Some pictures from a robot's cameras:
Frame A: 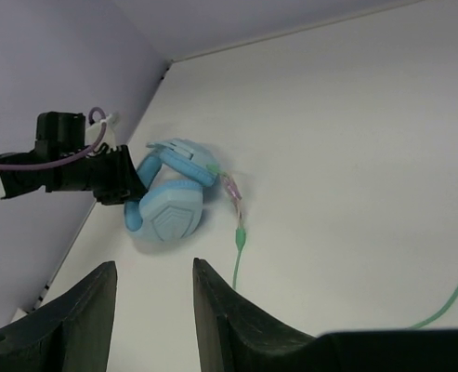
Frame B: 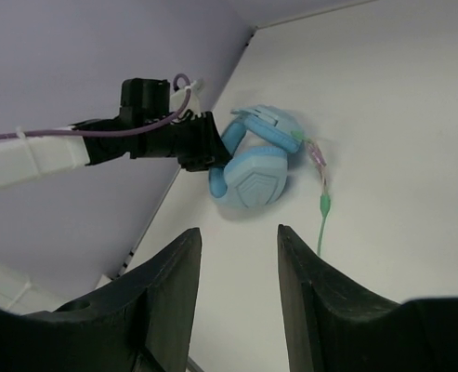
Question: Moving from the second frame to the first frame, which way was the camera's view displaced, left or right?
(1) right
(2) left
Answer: 1

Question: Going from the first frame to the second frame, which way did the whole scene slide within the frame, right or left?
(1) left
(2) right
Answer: 2

